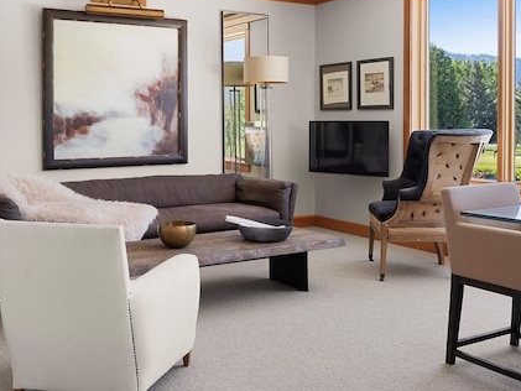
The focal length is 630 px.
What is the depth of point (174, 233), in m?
3.83
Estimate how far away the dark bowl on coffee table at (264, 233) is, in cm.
405.5
